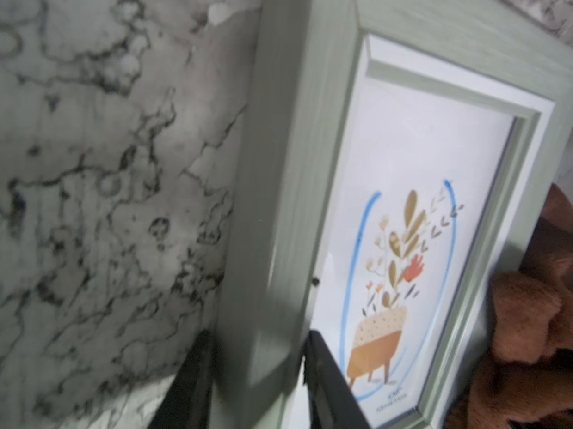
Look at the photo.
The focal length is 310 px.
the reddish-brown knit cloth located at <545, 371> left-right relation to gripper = right
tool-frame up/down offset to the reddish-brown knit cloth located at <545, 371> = 7.3 centimeters down
